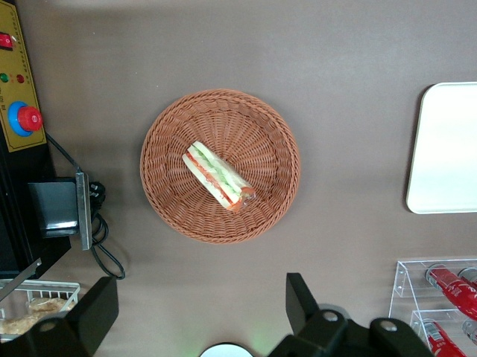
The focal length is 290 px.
The true width of the basket is 29.0cm.
